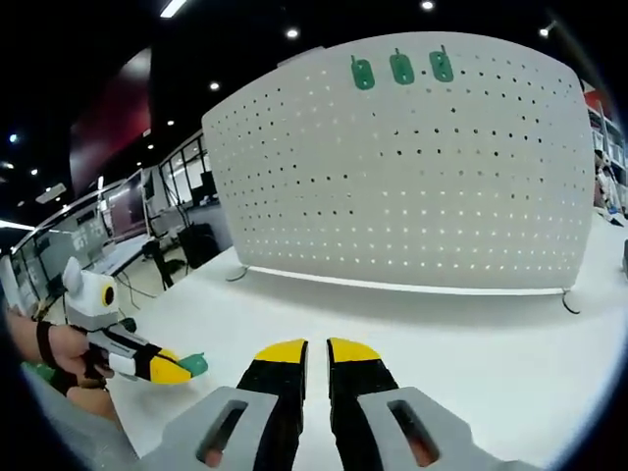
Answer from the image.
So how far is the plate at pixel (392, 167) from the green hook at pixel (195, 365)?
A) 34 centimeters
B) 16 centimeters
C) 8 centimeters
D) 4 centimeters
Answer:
A
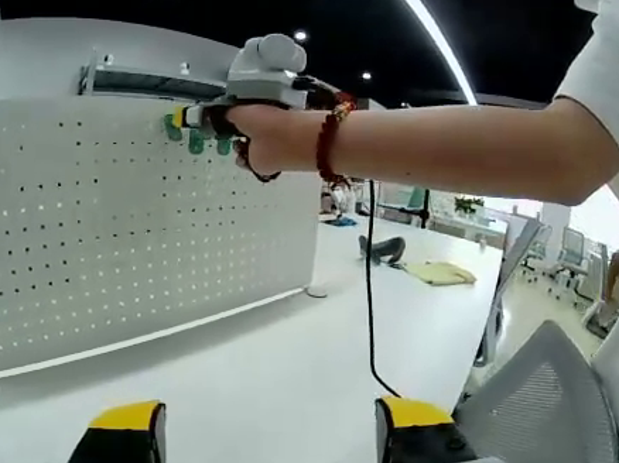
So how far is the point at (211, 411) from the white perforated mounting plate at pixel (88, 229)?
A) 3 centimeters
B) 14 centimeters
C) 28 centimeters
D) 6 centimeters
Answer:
C
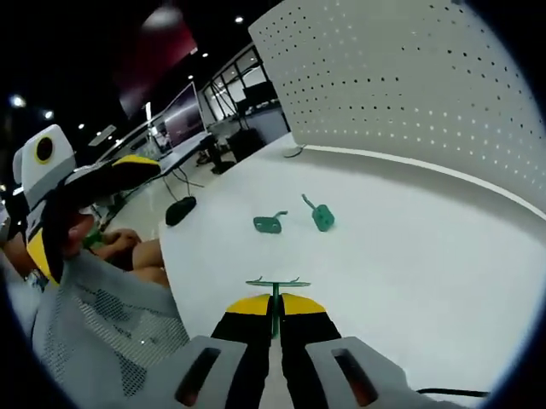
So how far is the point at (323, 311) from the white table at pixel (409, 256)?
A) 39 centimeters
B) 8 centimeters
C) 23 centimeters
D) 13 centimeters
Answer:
D
